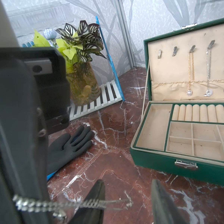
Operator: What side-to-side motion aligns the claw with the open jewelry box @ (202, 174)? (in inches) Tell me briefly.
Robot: For the open jewelry box @ (202, 174): 5.4in right.
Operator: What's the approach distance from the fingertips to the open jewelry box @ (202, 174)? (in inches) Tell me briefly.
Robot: 3.9in.
